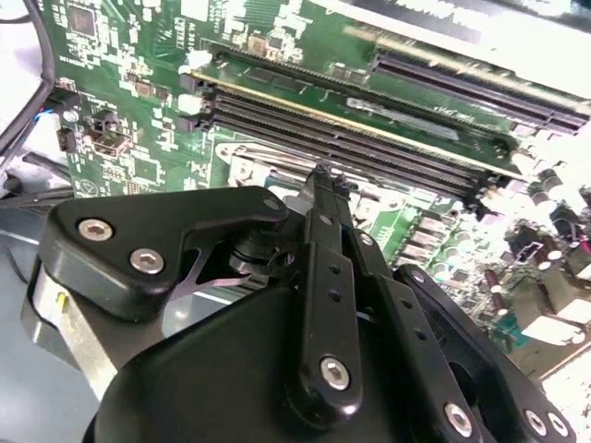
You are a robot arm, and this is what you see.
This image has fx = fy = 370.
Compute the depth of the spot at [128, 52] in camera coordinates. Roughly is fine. ~17 centimeters.
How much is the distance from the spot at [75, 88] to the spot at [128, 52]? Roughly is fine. ~4 centimeters.
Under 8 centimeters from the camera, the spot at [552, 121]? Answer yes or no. No.
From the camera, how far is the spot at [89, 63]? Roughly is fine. ~18 centimeters.
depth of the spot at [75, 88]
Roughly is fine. ~19 centimeters.
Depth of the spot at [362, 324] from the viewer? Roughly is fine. ~9 centimeters.
